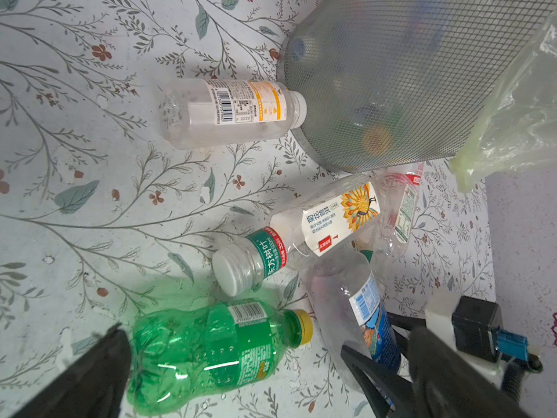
Operator: From which side of the photo should a sideways-moving cover start so that the sunflower-labelled bottle at (319, 220) stays visible longer than the green bottle at (208, 350), right or left? Answer in JSON.
Robot: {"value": "left"}
Operator: To slide the sunflower-labelled bottle at (319, 220) away from the green bottle at (208, 350), which way do I push it, right or left, from the camera's view? Answer in JSON.
Robot: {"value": "right"}
